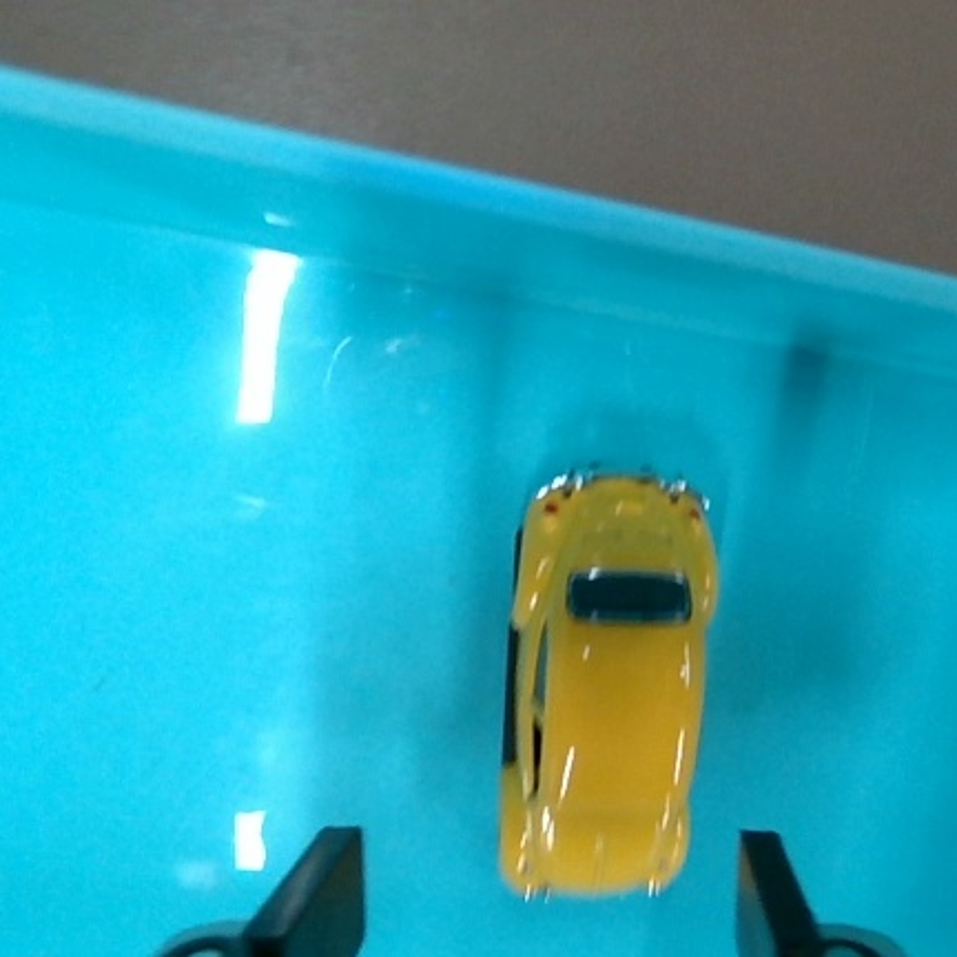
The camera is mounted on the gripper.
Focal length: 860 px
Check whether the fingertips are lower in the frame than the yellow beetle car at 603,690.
yes
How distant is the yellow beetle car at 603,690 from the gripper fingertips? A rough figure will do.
0.04 m
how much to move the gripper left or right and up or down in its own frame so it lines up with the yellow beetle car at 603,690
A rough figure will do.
right: 0.01 m; up: 0.03 m
